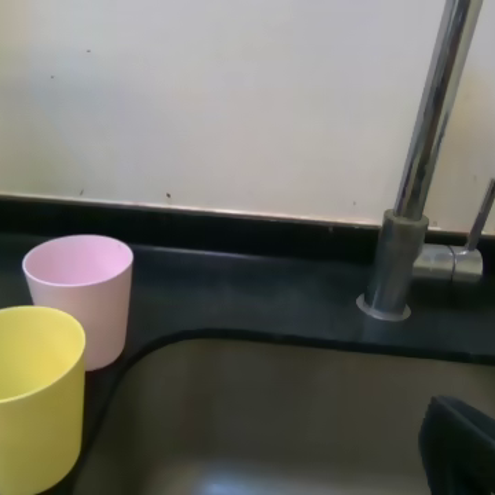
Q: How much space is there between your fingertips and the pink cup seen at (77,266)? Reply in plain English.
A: Something like 268 mm.
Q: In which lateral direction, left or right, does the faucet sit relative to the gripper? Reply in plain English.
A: That's right.
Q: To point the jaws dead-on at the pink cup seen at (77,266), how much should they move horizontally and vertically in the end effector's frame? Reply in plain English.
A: It's 101 mm left and 97 mm down.
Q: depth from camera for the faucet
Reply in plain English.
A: Its depth is about 383 mm.
